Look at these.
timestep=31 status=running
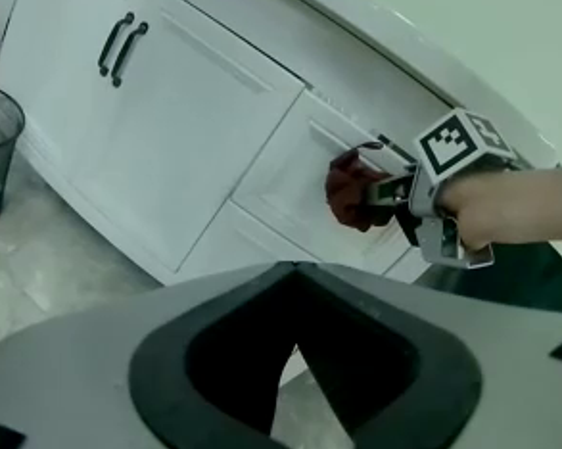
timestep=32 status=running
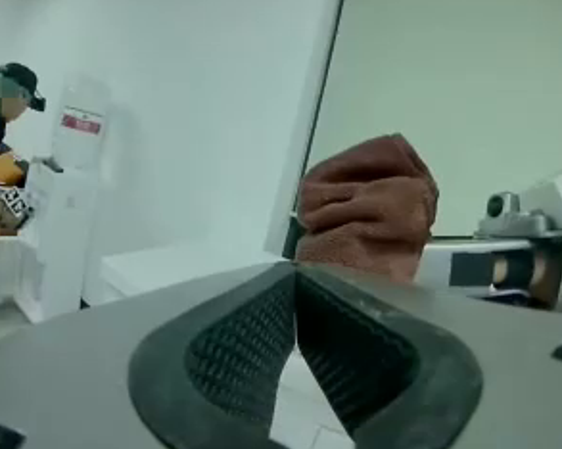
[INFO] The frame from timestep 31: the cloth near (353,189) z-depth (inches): 15.5
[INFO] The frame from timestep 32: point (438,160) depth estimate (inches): 40.4
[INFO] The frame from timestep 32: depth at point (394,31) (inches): 40.3
